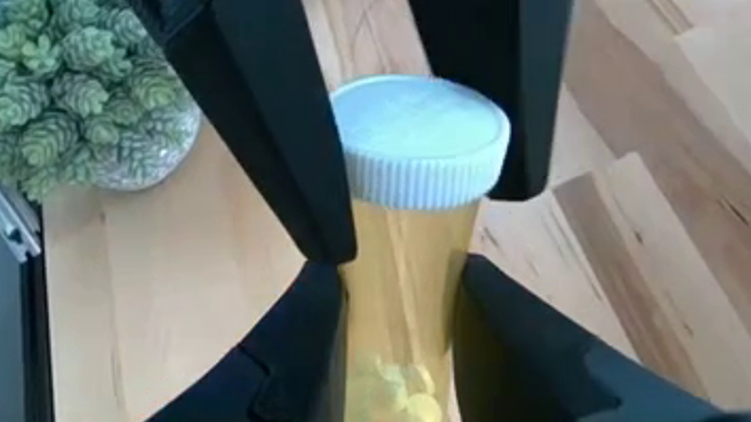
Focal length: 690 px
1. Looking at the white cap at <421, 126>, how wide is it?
21 millimeters
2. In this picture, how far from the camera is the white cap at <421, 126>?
91 millimeters
